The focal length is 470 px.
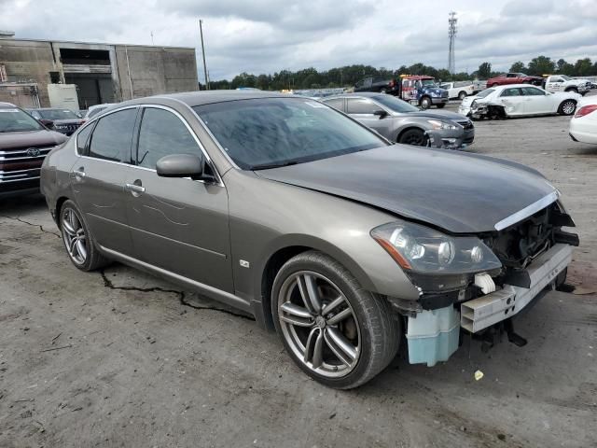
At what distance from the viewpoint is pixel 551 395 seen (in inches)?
99.0

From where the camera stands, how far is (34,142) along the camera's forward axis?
7922 millimetres

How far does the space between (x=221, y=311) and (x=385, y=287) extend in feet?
6.11

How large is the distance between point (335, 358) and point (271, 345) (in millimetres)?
593

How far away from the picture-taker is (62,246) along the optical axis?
228 inches

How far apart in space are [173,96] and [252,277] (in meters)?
1.69

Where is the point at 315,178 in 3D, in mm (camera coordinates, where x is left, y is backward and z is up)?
(-102, -2787, 267)

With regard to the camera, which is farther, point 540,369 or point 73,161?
point 73,161

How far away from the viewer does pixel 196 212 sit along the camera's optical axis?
3.08m

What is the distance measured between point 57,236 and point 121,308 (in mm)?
2960

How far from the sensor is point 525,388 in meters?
2.58

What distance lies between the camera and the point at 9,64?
48.4 m

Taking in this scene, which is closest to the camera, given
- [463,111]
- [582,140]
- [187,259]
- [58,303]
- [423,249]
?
[423,249]

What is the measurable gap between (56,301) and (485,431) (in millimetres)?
3565

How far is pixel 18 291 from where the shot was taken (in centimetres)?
442

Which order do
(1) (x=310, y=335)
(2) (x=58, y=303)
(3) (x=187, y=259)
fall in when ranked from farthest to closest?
(2) (x=58, y=303)
(3) (x=187, y=259)
(1) (x=310, y=335)

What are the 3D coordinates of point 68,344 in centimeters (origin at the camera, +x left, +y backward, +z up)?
(165, -339, -87)

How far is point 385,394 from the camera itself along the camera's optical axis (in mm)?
2611

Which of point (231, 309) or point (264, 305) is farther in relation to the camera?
point (231, 309)

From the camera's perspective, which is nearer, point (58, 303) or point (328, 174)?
point (328, 174)

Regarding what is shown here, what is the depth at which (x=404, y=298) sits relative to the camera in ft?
7.29

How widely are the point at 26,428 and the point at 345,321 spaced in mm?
1808

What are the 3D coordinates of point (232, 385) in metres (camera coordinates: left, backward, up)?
(0.39, -2.79, -0.95)
